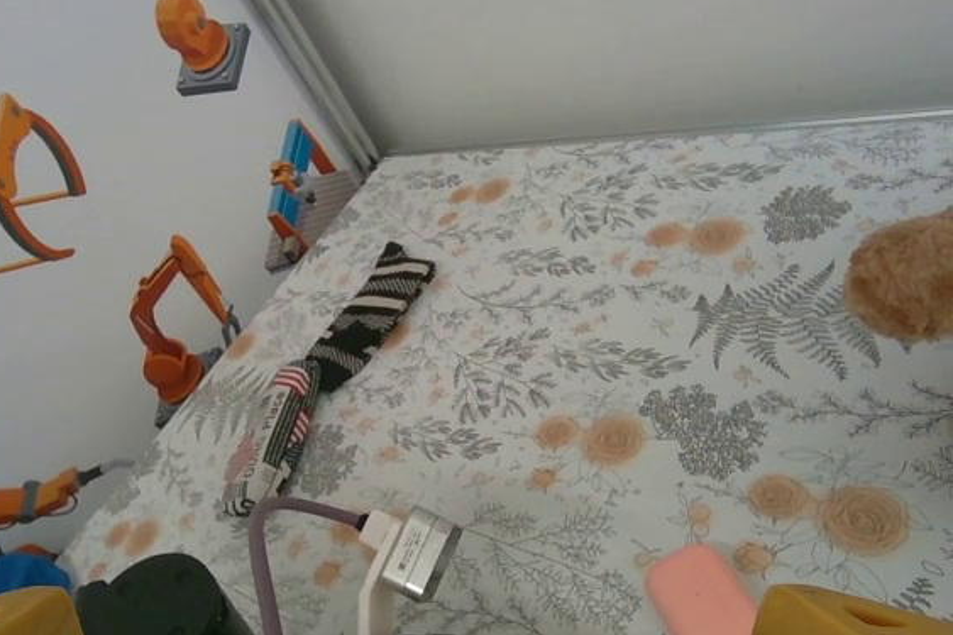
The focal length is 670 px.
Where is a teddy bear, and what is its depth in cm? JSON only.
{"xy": [897, 281], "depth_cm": 30.3}
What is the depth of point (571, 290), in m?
0.559
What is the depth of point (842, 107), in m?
0.572
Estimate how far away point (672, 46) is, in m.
0.618
